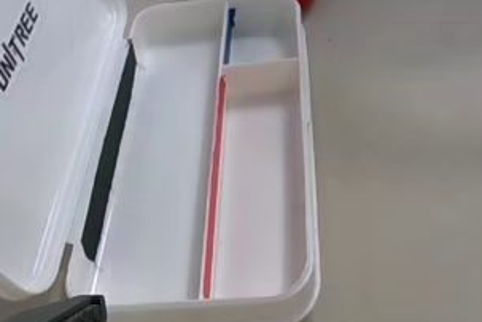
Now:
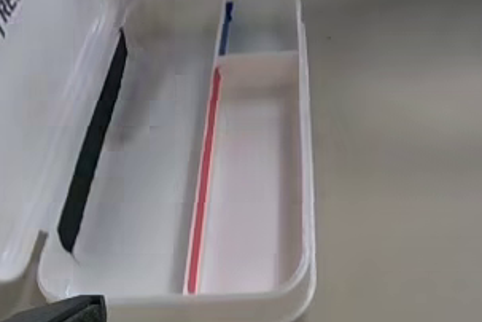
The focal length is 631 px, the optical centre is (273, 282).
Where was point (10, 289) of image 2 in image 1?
[39, 299]
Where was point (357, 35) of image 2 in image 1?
[355, 37]
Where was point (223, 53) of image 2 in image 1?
[227, 62]
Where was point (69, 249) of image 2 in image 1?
[92, 260]
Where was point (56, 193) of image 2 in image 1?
[78, 207]
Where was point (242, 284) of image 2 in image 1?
[253, 287]
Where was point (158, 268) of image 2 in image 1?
[174, 274]
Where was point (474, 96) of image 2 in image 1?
[469, 95]
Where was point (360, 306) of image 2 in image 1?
[362, 305]
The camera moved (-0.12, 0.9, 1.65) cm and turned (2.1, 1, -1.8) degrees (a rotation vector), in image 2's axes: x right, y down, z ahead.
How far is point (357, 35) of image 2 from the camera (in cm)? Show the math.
Same point in image 1: (355, 37)
Lens distortion: small
Corrected for the turn = (355, 37) rotated by (-2.1, -1, 1.8) degrees = (350, 66)
Parallax in y = 66 - 35 = 31 px
Pixels from centre = 66 - 282 = -216 px
Depth = (focal length · move down - pixels from centre · move ahead) / parallax = (631 · 0.9 - (-216) · 1.65) / 31 = (567.9 - (-356.4)) / 31 = 924.3 / 31 = 29.8 cm
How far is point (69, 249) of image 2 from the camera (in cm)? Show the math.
Same point in image 1: (92, 260)
Lens distortion: small
Corrected for the turn = (92, 260) rotated by (-2.1, -1, 1.8) degrees = (81, 277)
Parallax in y = 277 - 249 = 28 px
Pixels from centre = 277 - 282 = -5 px
Depth = (focal length · move down - pixels from centre · move ahead) / parallax = (631 · 0.9 - (-5) · 1.65) / 28 = (567.9 - (-8.25)) / 28 = 576.15 / 28 = 20.6 cm
